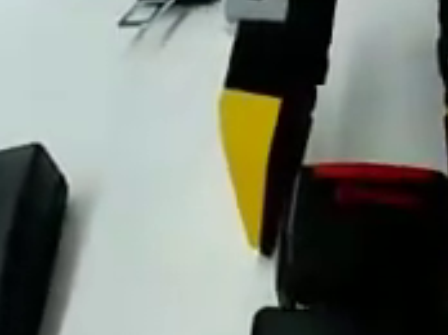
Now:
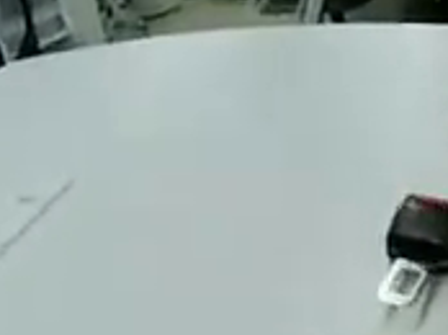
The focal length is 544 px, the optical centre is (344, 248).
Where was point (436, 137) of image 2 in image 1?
out of view
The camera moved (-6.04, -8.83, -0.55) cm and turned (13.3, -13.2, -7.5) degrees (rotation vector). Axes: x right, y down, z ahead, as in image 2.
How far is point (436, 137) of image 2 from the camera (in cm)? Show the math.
Match in image 1: out of view, so can't triangulate
Depth: about 44.3 cm
